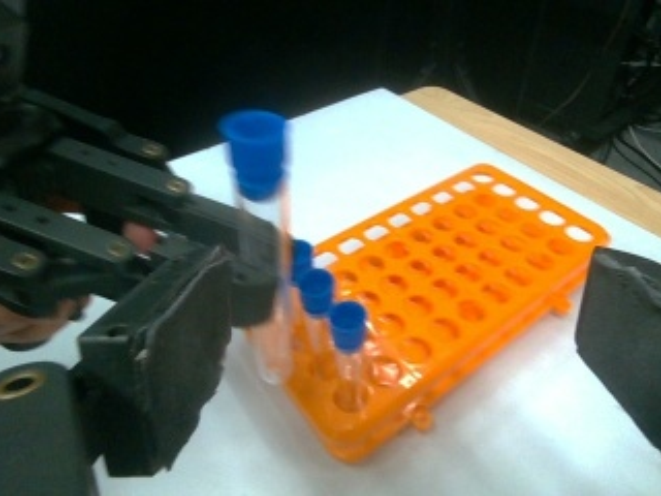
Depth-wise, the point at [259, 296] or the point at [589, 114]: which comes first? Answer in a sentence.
I'd say the point at [259, 296].
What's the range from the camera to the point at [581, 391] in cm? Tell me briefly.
Maybe 27 cm.
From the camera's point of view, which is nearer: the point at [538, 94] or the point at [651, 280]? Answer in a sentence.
It looks like the point at [651, 280] is nearer.
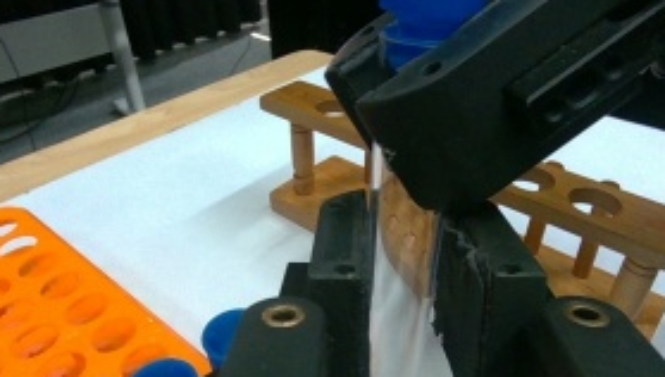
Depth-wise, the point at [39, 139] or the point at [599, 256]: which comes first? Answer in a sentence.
I'd say the point at [599, 256].
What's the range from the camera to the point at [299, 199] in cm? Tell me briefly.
Maybe 35 cm.
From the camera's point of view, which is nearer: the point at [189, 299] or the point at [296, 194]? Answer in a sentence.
It looks like the point at [189, 299] is nearer.
